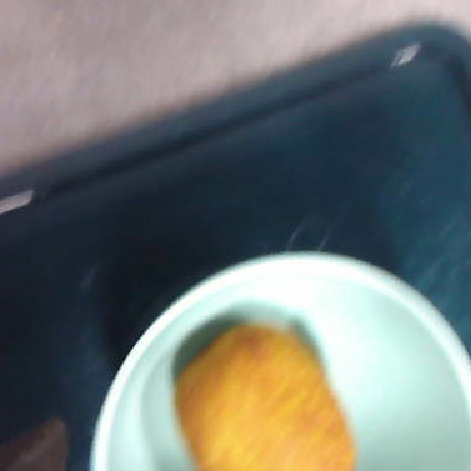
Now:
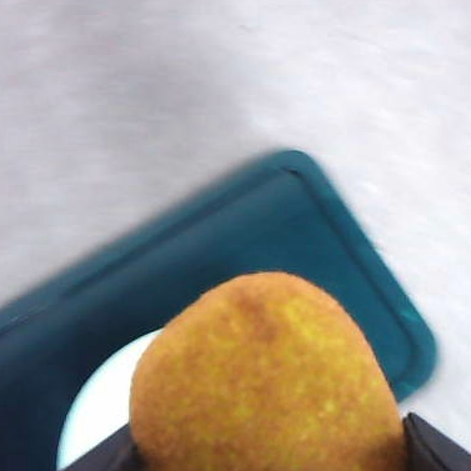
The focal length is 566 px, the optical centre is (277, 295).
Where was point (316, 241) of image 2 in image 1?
[456, 168]
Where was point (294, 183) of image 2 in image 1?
[441, 80]
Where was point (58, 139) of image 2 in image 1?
out of view
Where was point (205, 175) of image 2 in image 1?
[325, 40]
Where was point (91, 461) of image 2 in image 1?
on the gripper
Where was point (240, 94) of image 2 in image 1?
out of view
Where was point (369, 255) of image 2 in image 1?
out of view
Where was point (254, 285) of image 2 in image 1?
moved
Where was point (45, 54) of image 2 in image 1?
out of view
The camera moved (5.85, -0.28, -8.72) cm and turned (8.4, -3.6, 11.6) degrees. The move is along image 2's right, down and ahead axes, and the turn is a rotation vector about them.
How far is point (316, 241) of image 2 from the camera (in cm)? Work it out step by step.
Same point in image 1: (456, 168)
Lens distortion: small
Corrected for the turn = (456, 168) rotated by (-8.4, 3.6, -11.6) degrees = (469, 214)
Disparity in x = 469 - 316 = 153 px
Pixels from centre = 469 - 277 = 192 px
Depth = (focal length · move right - pixels from centre · move ahead) / disparity = (566 · 5.85 - 192 · (-8.72)) / 153 = (3311.1 - (-1674.24)) / 153 = 4985.34 / 153 = 32.6 cm
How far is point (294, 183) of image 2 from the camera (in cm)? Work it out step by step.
Same point in image 1: (441, 80)
Lens distortion: small
Corrected for the turn = (441, 80) rotated by (-8.4, 3.6, -11.6) degrees = (434, 137)
Disparity in x = 434 - 294 = 140 px
Pixels from centre = 434 - 277 = 157 px
Depth = (focal length · move right - pixels from centre · move ahead) / disparity = (566 · 5.85 - 157 · (-8.72)) / 140 = (3311.1 - (-1369.04)) / 140 = 4680.14 / 140 = 33.4 cm
